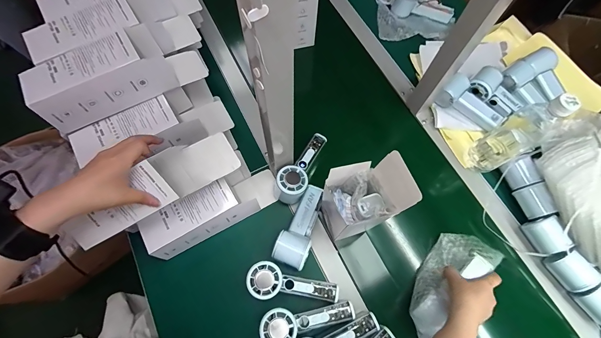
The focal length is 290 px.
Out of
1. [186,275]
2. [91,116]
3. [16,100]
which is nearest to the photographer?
[91,116]

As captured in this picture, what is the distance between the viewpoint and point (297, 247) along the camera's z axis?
1.612 ft

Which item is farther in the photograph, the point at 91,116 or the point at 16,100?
the point at 16,100

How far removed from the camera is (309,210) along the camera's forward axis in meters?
0.539

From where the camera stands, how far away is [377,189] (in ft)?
1.409

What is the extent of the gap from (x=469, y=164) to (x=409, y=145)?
21.9 cm

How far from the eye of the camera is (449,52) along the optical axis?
0.489 meters

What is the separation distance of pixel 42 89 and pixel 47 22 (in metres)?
0.131

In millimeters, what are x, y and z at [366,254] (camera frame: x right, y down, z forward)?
(269, 345, 1168)

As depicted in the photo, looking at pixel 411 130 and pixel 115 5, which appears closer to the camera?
pixel 115 5

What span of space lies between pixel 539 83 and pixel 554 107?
0.277 m

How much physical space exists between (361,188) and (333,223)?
0.478 ft

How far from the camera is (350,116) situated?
88.3 cm

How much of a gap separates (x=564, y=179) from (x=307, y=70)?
2.026 feet

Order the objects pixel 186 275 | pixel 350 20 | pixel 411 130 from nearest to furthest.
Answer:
pixel 186 275 → pixel 350 20 → pixel 411 130

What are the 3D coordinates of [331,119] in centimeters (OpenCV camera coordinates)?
(9.8, -15.7, 90.8)

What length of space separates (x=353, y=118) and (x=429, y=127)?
0.277m

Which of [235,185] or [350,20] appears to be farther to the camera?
[350,20]

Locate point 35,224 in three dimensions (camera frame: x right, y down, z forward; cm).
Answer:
(-29.4, 6.2, 32.0)

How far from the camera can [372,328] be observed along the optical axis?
1.539ft

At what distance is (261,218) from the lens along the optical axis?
1.877ft

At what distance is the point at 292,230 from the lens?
52.1 centimetres

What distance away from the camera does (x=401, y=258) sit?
1.837 ft
